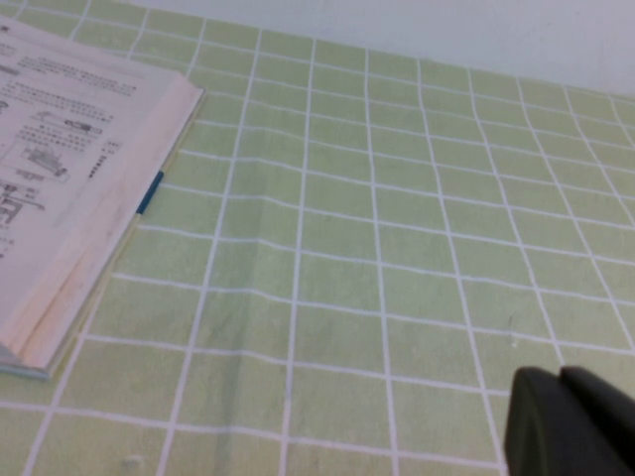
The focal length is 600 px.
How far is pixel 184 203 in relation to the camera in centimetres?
35.8

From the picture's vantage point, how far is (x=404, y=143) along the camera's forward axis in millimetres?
460

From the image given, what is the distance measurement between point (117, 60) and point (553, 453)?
0.43 meters

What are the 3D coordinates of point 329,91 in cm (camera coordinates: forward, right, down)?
(49.6, 1.2, -13.2)

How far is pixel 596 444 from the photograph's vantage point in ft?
0.28

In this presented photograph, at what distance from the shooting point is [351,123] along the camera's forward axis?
466 mm

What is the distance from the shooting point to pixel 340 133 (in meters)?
0.45

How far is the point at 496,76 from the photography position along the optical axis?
22.62 inches

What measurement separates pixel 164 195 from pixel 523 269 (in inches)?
8.83

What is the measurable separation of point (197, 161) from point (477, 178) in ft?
0.66

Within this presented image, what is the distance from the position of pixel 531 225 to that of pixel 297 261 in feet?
0.57

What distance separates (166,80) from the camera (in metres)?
0.43

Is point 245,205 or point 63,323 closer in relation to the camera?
point 63,323

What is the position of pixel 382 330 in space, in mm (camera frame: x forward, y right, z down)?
(315, 35, 42)

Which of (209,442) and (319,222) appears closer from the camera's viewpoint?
(209,442)

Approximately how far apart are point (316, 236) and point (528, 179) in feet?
0.62

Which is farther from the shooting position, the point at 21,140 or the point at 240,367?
the point at 21,140

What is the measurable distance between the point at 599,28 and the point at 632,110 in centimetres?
8.5

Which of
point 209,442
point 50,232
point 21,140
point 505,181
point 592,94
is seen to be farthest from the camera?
point 592,94

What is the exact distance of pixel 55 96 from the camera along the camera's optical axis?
0.39m

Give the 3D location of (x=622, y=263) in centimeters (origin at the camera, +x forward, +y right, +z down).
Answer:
(39.8, 20.2, 0.8)

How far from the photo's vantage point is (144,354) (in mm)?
276

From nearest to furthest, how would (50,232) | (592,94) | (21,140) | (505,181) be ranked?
(50,232) → (21,140) → (505,181) → (592,94)
